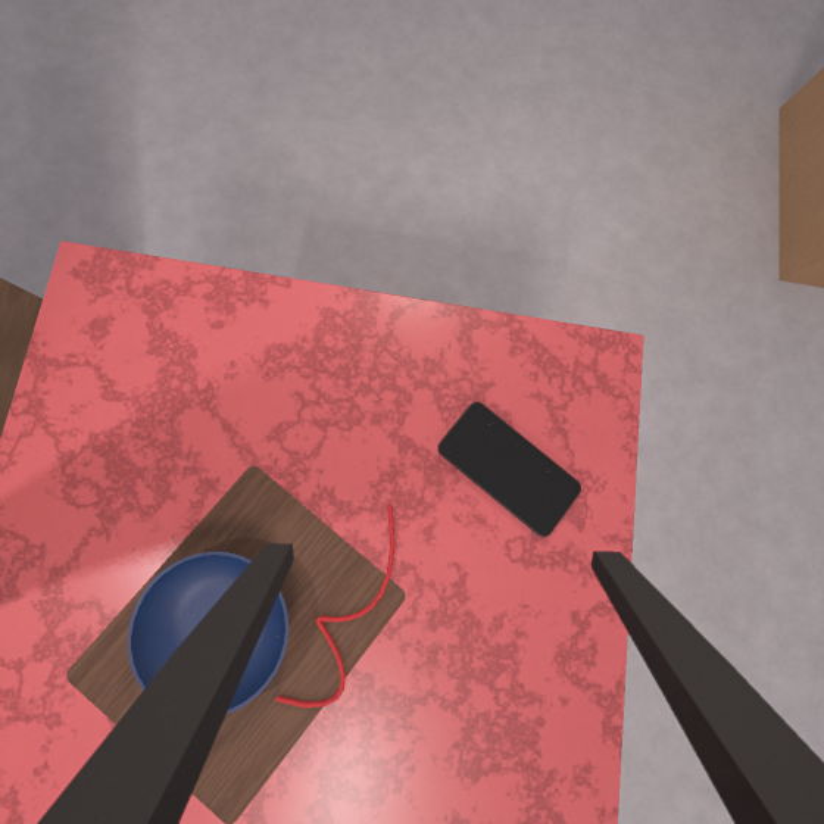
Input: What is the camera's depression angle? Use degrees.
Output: 81
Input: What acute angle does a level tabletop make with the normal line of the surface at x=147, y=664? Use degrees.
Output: 36
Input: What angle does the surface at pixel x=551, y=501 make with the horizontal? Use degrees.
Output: 0
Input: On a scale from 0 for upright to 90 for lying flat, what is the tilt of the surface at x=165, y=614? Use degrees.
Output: 55
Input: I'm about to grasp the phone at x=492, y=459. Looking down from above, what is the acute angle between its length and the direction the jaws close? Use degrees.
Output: 38
